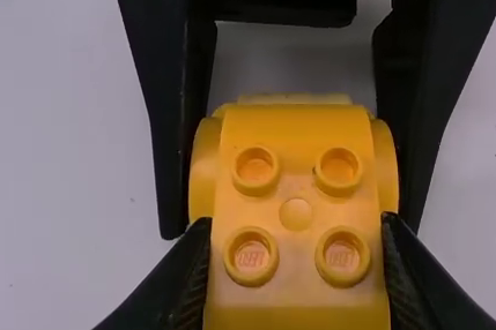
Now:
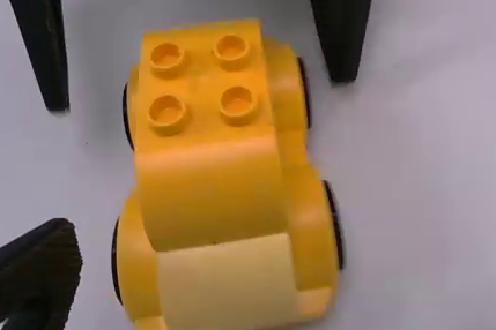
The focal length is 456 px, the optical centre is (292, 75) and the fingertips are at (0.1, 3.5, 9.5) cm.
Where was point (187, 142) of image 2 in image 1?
[275, 299]
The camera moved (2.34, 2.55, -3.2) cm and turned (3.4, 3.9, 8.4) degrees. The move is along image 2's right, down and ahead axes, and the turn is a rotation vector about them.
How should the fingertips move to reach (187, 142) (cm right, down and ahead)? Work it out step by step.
In image 1: (275, 299)
Lens distortion: small
Corrected for the turn = (275, 299) rotated by (-3.4, -3.9, -8.4) degrees = (279, 337)
Parallax in y = 337 - 142 = 195 px
Pixels from centre = 337 - 75 = 262 px
Depth = (focal length * move down - pixels from centre * move ahead) / parallax = (456 * 2.55 - 262 * (-3.2)) / 195 = (1162.8 - (-838.4)) / 195 = 2001.2 / 195 = 10.3 cm
Right of the camera = (x - centre x) * depth / focal length = (187 - 292) * 10.3 / 456 = -2.4 cm
Down from the camera = (y - centre y) * depth / focal length = (142 - 75) * 10.3 / 456 = 1.5 cm
Offset = (right, down, depth) - fingertips = (-2.4, 1.5, 10.3) - (0.1, 3.5, 9.5) = (-2.5, -2.0, 0.8) cm
Between the fingers? no
